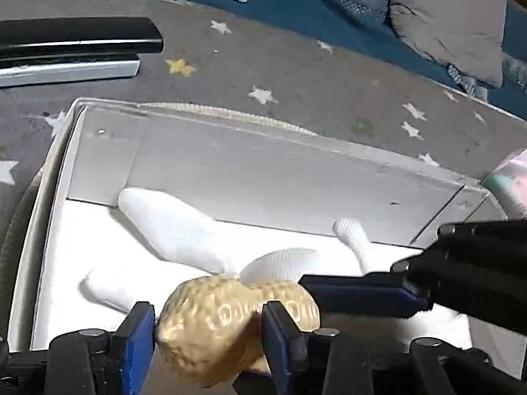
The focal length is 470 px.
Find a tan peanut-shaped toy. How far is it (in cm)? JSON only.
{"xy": [210, 319], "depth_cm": 14.8}
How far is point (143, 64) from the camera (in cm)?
37.1
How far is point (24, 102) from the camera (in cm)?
29.6
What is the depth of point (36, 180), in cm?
25.6
